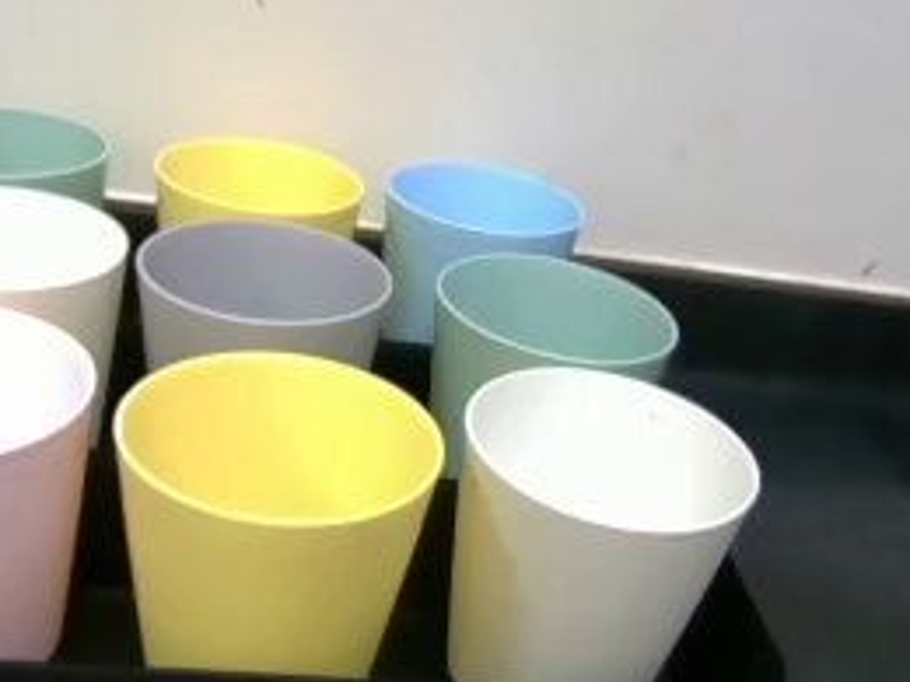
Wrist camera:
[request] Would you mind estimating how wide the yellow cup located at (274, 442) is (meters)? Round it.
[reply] 0.06
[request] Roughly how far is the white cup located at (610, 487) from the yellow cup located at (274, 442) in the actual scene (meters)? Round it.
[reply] 0.09
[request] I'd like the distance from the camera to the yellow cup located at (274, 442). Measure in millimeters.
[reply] 291
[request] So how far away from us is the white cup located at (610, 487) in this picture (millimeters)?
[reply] 306
